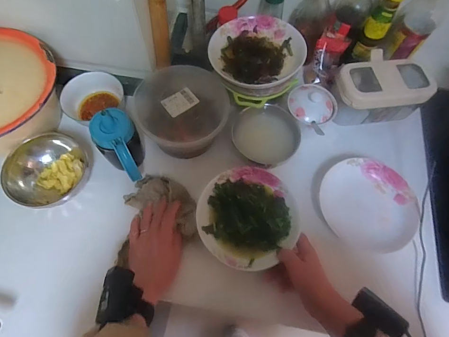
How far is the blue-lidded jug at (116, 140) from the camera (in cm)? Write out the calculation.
Opposite edges: (95, 113), (141, 178)
True size ~ 13.9 cm
Size in the image = sqrt((141 - 95)**2 + (178 - 113)**2) = 80 px
Focal length ~ 290 px
Distance from the camera = focal length * true size / size in the image = 290 * 13.9 / 80 = 50.4 cm
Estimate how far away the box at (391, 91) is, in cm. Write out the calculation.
Opposite edges: (331, 87), (437, 87)
True size ~ 22.0 cm
Size in the image = 437 - 331 = 106 px
Distance from the camera = focal length * true size / size in the image = 290 * 22.0 / 106 = 60.2 cm
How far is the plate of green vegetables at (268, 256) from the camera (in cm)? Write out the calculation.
Opposite edges: (195, 220), (299, 220)
True size ~ 18.3 cm
Size in the image = 299 - 195 = 104 px
Distance from the camera = focal length * true size / size in the image = 290 * 18.3 / 104 = 51.0 cm
